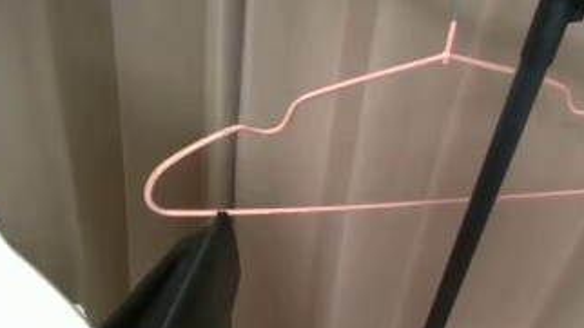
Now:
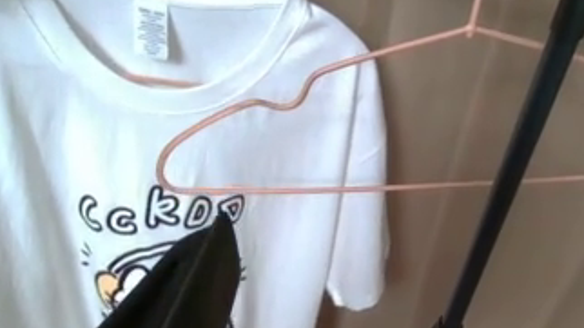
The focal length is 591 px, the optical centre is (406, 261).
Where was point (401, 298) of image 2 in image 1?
[381, 316]
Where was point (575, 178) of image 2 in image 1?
[549, 196]
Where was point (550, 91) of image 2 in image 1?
[521, 118]
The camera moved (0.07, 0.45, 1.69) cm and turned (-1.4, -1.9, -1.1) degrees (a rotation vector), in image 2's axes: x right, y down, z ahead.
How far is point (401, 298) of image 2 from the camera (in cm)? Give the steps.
In image 1: (381, 316)
Lens distortion: small
Without the rotation = (381, 316) rotated by (1.4, 1.9, 1.1) degrees = (400, 301)
Shift in y = 301 - 298 = 3 px, too small to triangulate
Depth by eye ≈ 99.6 cm
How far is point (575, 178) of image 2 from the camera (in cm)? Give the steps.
In image 1: (549, 196)
Lens distortion: small
Without the rotation = (549, 196) rotated by (1.4, 1.9, 1.1) degrees = (572, 184)
Shift in y = 184 - 178 = 6 px, too small to triangulate
Depth by eye ≈ 70.3 cm
